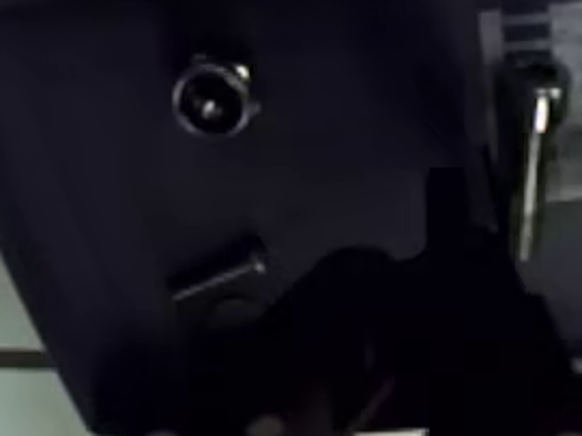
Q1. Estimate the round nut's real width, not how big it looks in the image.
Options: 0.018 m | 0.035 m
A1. 0.018 m

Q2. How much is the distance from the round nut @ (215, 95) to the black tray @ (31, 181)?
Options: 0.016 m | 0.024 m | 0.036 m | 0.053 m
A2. 0.053 m

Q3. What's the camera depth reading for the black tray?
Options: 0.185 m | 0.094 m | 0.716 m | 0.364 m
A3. 0.185 m

